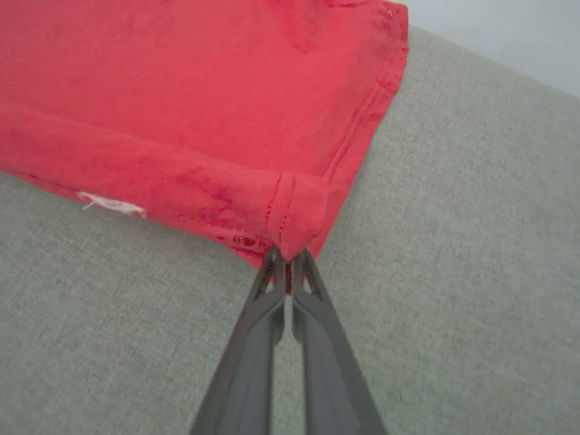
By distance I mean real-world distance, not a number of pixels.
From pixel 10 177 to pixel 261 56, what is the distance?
16.6cm

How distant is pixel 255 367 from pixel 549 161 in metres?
0.260

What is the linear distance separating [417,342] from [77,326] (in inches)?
6.33

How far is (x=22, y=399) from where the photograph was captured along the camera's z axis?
12.3 centimetres

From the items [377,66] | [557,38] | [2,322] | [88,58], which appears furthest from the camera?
[557,38]

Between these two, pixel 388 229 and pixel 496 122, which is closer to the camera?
pixel 388 229

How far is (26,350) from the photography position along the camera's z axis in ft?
0.424

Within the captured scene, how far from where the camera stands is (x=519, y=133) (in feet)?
0.731

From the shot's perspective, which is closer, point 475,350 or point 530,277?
point 475,350

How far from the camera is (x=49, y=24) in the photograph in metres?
0.194

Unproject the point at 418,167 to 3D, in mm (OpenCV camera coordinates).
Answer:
(83, -32, 190)

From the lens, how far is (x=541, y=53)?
0.350 m

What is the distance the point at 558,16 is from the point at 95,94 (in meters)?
0.466

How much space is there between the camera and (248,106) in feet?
0.597

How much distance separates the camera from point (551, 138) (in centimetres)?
22.4

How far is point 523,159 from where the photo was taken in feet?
0.688

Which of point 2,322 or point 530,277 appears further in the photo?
point 530,277

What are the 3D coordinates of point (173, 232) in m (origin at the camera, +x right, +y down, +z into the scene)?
(-0.060, 0.008, 0.153)

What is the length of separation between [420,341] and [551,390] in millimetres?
72

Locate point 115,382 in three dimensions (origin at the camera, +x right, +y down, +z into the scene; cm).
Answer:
(-7.7, 7.3, 12.8)

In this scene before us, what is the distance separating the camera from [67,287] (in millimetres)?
139

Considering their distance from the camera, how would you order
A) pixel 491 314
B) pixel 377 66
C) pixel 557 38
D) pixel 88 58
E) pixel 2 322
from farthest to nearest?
pixel 557 38
pixel 377 66
pixel 88 58
pixel 491 314
pixel 2 322

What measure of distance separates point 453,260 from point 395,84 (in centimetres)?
13.3
